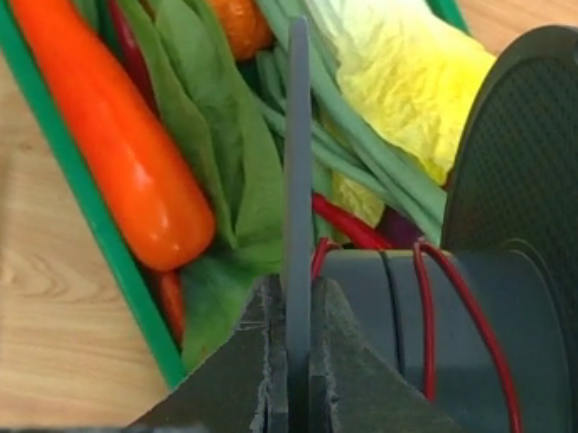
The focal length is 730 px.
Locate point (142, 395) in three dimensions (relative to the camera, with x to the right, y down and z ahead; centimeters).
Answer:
(-8.3, 10.2, 41.9)

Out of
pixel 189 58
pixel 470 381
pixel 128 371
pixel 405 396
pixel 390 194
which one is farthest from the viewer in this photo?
pixel 128 371

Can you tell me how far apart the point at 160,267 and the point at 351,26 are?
0.165 meters

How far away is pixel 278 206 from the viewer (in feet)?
1.263

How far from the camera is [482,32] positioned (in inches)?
19.97

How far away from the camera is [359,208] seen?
415mm

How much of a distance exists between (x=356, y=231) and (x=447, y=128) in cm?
7.4

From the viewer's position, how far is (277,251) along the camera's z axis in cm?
37.5

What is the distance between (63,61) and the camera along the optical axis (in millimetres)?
346

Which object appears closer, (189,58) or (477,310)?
(477,310)

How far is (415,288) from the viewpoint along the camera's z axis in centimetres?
16.8

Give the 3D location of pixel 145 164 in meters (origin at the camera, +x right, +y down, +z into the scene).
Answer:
(-0.069, -0.025, 0.351)

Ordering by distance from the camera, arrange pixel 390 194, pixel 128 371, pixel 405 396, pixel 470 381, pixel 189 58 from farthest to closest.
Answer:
pixel 128 371, pixel 390 194, pixel 189 58, pixel 470 381, pixel 405 396

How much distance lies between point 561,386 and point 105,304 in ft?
1.006

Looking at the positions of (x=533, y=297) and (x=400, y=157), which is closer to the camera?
(x=533, y=297)

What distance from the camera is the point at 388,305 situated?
16.5 cm

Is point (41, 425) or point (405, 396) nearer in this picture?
point (405, 396)

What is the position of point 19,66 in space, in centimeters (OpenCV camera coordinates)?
(-12.9, -7.2, 35.1)

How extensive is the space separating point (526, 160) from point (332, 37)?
0.796 ft

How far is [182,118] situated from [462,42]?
159 mm

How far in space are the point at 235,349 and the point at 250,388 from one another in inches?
0.58

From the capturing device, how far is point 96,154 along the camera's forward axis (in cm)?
35.1

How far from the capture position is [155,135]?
1.165ft
